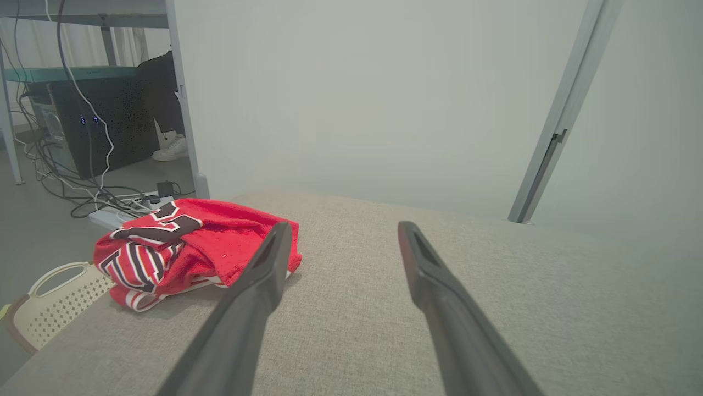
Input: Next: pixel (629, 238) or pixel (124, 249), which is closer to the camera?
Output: That's pixel (124, 249).
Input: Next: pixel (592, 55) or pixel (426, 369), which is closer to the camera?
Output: That's pixel (426, 369).
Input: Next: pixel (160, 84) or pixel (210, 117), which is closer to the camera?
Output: That's pixel (210, 117).
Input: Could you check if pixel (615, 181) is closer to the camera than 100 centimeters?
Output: Yes.
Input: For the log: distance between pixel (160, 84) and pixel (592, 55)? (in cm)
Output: That's roughly 181.3 centimeters.
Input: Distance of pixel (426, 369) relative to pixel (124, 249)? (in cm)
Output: My estimate is 28.8 centimeters.
